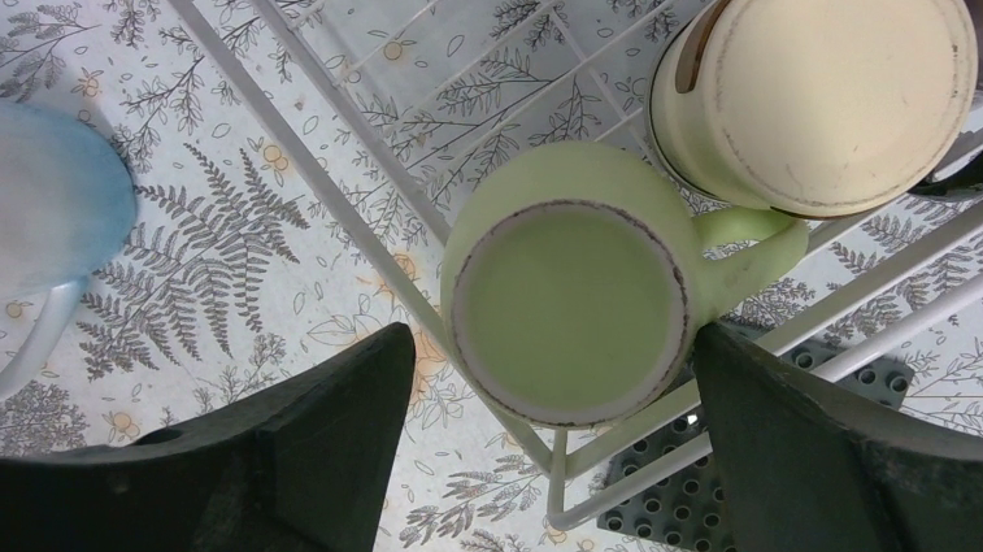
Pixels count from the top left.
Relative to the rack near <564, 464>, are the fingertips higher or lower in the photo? In the photo, the fingertips appear higher than the rack near <564, 464>.
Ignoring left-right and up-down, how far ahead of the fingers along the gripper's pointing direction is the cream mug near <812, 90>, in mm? Estimated 36 mm.
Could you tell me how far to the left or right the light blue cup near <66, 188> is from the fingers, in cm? Approximately 21.0 cm to the left.
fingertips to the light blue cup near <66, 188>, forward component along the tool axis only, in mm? 97 mm forward.
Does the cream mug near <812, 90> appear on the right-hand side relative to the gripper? yes
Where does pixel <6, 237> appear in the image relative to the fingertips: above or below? In the image, pixel <6, 237> is above the fingertips.
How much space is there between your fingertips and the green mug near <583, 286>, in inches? Distance is 1.4 in.
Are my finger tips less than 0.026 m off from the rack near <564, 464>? no
